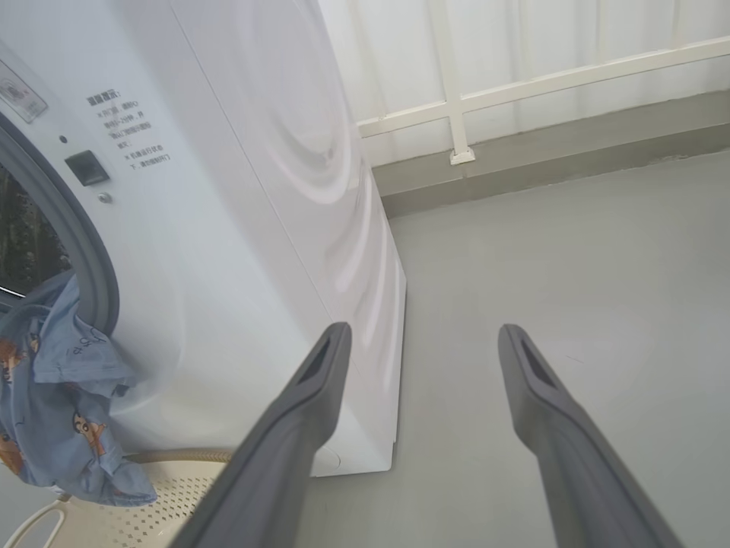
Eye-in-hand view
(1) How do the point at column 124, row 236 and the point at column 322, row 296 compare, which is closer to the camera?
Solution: The point at column 124, row 236 is nearer the lens.
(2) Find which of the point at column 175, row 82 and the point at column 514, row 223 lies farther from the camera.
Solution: The point at column 514, row 223 sits farther back.
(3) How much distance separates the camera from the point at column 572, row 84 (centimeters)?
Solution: 98.9 cm from the camera.
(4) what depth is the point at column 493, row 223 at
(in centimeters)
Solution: Roughly 94.9 cm.
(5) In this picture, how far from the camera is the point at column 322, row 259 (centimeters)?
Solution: The point at column 322, row 259 sits about 40.7 cm away.
